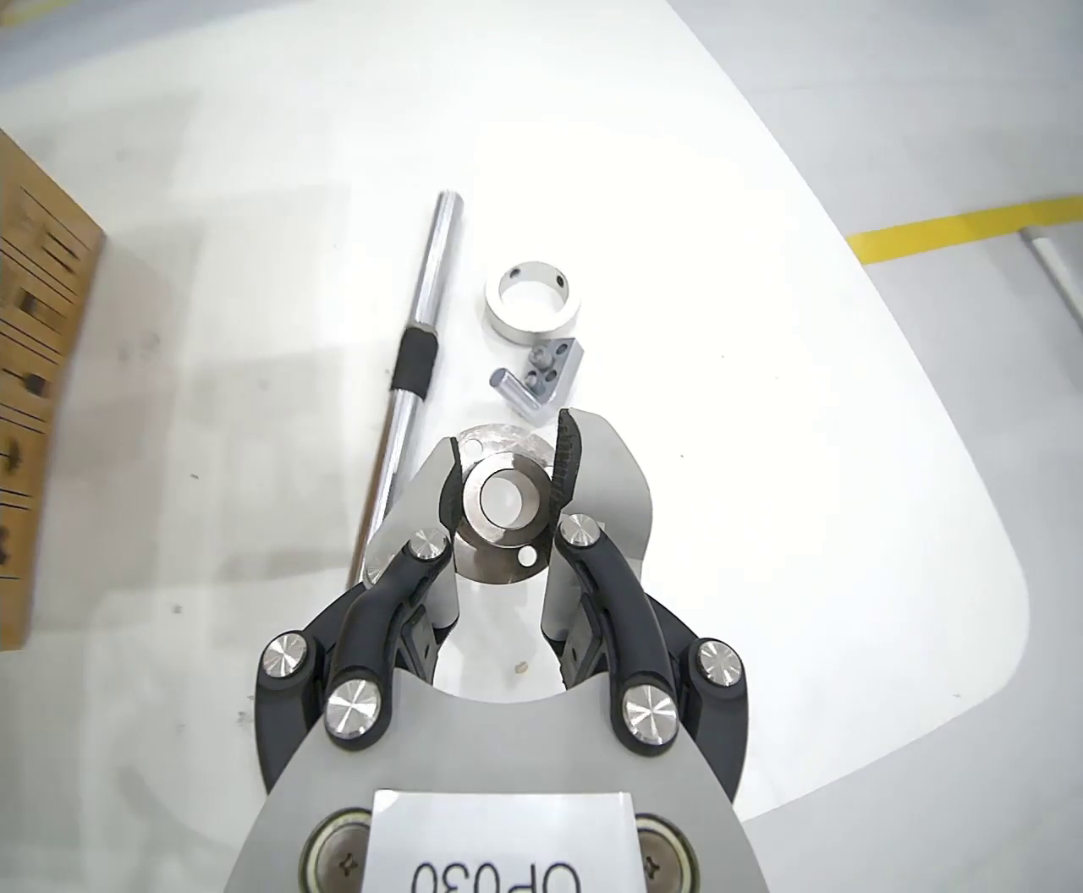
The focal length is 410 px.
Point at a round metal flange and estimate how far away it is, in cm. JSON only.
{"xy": [491, 553], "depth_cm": 11.4}
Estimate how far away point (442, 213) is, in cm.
21.8
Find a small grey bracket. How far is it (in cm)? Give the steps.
Position in the image: (543, 389)
Edges: (528, 356), (566, 398)
Apparent size = √((566 - 528)² + (398 - 356)²) = 57 px
Real size ≈ 2.7 cm
Distance from the camera = focal length × real size / apparent size = 410 × 2.7 / 57 = 19.4 cm
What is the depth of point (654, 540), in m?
0.18
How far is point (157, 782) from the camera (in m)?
0.15
